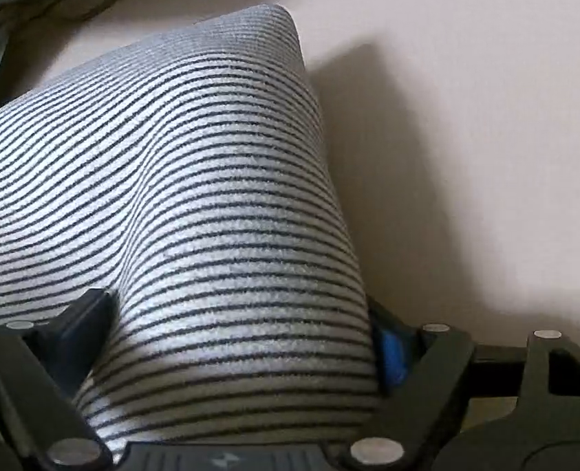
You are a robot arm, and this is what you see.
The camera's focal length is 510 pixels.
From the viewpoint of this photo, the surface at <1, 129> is 154 millimetres away.
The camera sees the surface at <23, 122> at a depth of 152 millimetres.
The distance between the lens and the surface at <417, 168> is 184 millimetres.
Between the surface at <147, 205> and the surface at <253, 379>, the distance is 52 millimetres.
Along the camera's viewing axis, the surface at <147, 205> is 124 millimetres out.
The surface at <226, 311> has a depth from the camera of 105 millimetres.
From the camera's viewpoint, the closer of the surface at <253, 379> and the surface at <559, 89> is the surface at <253, 379>.
